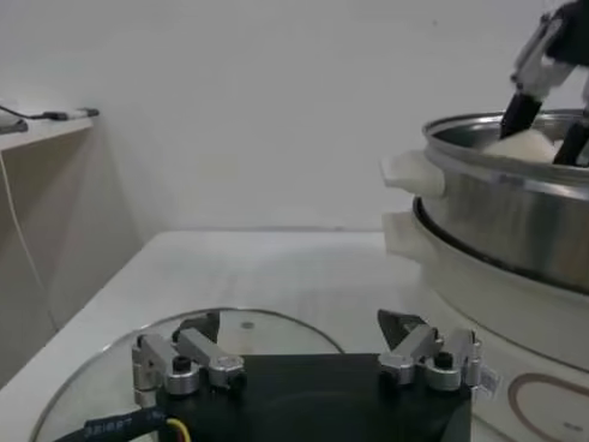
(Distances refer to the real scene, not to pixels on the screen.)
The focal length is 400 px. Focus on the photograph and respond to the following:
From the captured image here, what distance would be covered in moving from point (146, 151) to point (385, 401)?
0.642m

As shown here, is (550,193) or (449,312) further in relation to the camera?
(449,312)

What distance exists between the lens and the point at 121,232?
743mm

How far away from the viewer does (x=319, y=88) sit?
24.28 inches

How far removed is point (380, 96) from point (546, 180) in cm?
41.8

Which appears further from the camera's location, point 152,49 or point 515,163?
point 152,49

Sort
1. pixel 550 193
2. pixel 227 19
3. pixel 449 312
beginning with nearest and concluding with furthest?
pixel 550 193 < pixel 449 312 < pixel 227 19

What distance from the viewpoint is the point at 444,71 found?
589mm

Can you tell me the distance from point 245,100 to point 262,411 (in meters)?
0.565

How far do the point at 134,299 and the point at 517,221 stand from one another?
44.8 centimetres

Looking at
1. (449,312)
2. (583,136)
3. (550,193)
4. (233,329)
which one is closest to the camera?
(550,193)

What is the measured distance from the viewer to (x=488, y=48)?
1.872ft

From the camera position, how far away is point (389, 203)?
2.200ft

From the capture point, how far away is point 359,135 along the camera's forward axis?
63.5 centimetres

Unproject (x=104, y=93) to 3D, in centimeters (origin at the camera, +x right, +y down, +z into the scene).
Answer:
(-32.2, -21.6, 65.5)

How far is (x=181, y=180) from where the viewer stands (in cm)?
69.5

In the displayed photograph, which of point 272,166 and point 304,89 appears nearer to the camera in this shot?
point 304,89

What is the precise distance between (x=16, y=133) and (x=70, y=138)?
19.8 centimetres

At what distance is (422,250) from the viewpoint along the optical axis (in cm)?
32.8

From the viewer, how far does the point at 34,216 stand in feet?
2.459

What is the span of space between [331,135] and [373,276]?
0.786 ft

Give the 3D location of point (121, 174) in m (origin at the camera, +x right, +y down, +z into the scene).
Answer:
(-0.314, -0.084, 0.703)

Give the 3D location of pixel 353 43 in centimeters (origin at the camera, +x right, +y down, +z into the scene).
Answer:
(8.7, -26.2, 58.9)
